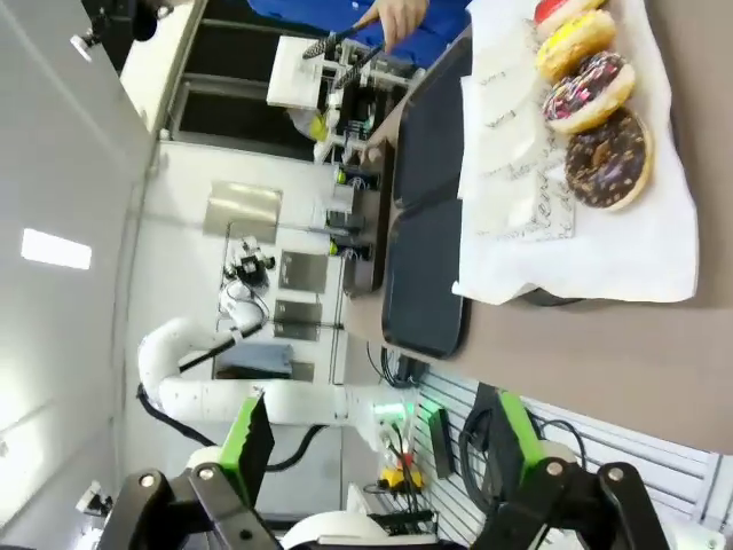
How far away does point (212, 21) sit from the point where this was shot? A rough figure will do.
Approximately 321 centimeters

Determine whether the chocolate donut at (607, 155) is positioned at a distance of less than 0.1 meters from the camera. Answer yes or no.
No

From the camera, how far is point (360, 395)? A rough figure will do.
Approximately 110 centimeters

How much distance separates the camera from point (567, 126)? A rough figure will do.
Approximately 30 centimeters

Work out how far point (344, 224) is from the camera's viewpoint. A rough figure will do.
Approximately 112 centimeters

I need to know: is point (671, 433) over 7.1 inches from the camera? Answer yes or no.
Yes

